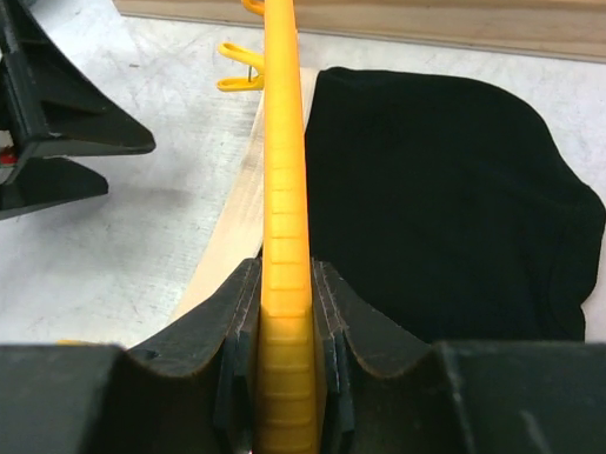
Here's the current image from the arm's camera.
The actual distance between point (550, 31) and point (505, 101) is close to 2.7 inches.
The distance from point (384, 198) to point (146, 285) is 6.7 inches.
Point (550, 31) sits 13.1 inches from the camera.
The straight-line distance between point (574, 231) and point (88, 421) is 12.0 inches.
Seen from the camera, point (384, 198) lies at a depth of 11.9 inches.
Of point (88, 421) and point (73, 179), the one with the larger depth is point (73, 179).
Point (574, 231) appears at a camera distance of 11.0 inches.
